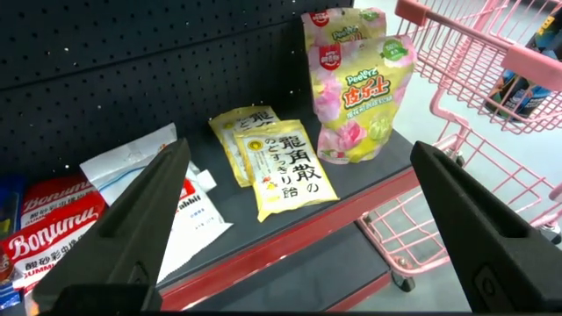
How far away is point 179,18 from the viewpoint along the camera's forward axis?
0.452 meters

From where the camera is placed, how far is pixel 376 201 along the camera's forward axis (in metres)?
0.511

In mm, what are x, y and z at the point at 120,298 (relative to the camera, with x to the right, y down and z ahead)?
(-34, 29, 62)

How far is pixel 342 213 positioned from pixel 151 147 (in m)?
0.334

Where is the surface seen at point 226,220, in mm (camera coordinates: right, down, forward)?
(-82, 86, 445)

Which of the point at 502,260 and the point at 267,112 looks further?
the point at 267,112

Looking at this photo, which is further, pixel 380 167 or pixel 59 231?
pixel 380 167

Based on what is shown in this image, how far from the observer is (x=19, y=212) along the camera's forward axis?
17.58 inches

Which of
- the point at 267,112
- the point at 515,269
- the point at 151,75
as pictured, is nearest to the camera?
the point at 515,269

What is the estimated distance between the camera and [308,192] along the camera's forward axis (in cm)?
45.9

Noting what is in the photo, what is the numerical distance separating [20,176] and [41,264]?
0.206m

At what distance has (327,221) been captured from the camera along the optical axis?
0.472 metres

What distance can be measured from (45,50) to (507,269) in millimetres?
538

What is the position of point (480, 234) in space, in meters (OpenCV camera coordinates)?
(0.059, 0.020, 0.084)

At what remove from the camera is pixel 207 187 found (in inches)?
18.30

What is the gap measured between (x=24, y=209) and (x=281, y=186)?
0.403 meters

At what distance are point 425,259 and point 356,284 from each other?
0.278 m

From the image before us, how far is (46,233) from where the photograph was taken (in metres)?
0.384

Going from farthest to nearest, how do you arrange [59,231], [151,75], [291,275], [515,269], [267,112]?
[291,275] > [267,112] > [151,75] > [59,231] > [515,269]

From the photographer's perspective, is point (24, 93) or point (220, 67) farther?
point (220, 67)

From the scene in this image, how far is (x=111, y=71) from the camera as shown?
0.454 meters

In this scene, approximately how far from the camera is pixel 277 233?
17.19 inches

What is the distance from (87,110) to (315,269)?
655 millimetres
